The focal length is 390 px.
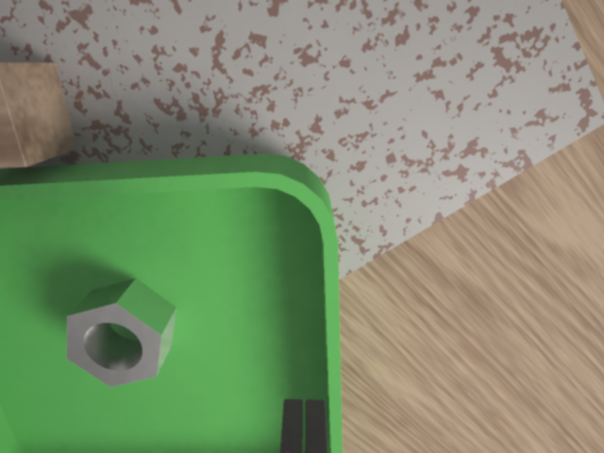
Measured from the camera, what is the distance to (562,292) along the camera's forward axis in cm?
17.9

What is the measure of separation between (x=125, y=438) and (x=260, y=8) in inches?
8.62

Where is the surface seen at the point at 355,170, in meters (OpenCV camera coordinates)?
(0.021, -0.022, 0.157)

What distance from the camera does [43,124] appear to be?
13.5cm

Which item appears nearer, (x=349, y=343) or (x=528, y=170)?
(x=528, y=170)

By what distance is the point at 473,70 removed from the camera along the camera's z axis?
0.14m

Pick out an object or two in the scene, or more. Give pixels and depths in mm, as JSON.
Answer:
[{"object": "nut", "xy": [112, 347], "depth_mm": 177}, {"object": "tray", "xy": [48, 256], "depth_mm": 169}]

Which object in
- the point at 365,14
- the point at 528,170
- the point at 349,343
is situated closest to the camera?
the point at 365,14

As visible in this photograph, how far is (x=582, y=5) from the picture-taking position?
13.7 centimetres

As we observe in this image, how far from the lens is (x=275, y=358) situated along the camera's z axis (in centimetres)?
18.9

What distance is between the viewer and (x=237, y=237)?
6.50 inches

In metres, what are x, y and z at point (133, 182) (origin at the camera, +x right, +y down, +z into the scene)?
(-0.056, -0.015, 0.130)

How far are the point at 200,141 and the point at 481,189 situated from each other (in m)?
0.11

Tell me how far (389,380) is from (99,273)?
0.15 m

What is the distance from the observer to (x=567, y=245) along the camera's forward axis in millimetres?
170

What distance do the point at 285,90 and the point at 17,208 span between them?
0.12 m

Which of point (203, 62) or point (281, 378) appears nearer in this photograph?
point (203, 62)

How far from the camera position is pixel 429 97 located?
147 mm
